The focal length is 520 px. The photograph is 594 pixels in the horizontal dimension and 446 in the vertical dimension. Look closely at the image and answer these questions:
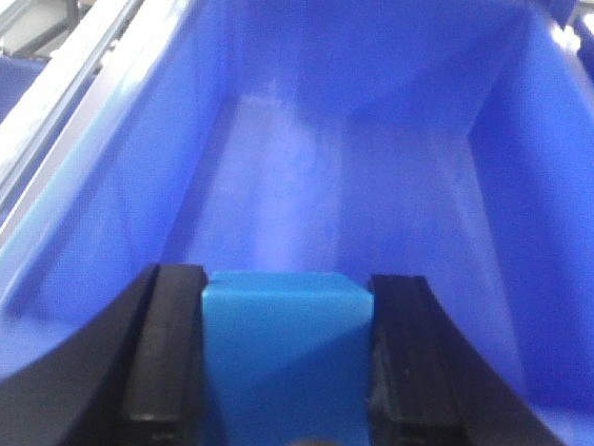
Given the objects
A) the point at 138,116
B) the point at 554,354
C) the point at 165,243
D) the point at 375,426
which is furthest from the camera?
the point at 165,243

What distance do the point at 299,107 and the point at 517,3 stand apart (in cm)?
25.4

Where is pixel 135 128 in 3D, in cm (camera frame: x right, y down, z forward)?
(-10.7, -6.3, 33.7)

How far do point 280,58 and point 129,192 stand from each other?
1.026 feet

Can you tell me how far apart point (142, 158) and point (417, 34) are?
35.0 centimetres

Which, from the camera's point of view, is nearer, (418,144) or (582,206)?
(582,206)

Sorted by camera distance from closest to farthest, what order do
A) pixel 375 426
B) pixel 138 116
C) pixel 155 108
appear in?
pixel 375 426 → pixel 138 116 → pixel 155 108

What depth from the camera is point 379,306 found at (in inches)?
4.17

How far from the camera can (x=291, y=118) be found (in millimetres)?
622

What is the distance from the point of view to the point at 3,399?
68mm

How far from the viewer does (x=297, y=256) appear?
0.48 m

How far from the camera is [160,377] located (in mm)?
85

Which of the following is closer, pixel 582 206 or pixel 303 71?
pixel 582 206

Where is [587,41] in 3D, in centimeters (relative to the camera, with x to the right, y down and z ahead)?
(27.7, -17.4, 51.0)

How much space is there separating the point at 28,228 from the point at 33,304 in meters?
0.04

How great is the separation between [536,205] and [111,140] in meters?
0.35

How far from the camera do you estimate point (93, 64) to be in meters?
0.65

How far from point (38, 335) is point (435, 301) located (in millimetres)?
169

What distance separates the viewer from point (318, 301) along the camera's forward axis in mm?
104

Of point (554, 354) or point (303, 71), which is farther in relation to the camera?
point (303, 71)

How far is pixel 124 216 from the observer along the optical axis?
34.2cm

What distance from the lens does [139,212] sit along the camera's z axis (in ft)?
1.21

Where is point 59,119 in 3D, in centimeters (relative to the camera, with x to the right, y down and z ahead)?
(-27.2, -11.8, 58.2)
